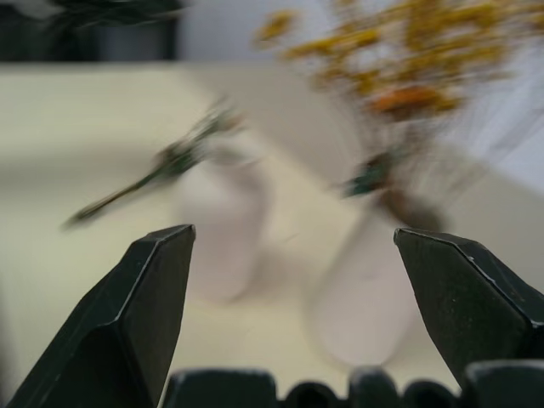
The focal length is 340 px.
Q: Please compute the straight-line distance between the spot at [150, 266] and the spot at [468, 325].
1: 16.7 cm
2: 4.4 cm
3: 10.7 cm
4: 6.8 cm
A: 4
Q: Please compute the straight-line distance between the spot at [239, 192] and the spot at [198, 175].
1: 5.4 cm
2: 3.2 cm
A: 2
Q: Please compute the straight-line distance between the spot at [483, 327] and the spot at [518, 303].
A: 1.0 cm
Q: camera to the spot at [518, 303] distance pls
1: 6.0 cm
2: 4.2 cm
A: 1
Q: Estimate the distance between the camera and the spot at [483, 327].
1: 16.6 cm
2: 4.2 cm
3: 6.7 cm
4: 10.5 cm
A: 3
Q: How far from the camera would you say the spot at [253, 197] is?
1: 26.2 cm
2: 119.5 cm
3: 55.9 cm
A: 1
